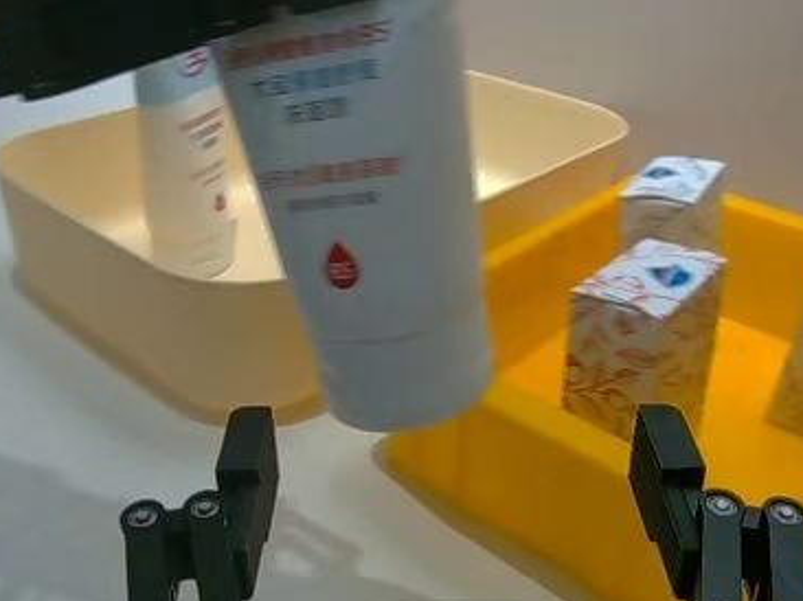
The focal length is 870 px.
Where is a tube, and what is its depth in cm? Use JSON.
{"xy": [176, 91], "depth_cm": 45.7}
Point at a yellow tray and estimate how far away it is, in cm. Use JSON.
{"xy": [518, 463], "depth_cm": 31.4}
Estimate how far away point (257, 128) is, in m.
0.201
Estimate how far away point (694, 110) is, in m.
0.543
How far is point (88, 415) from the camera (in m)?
0.401
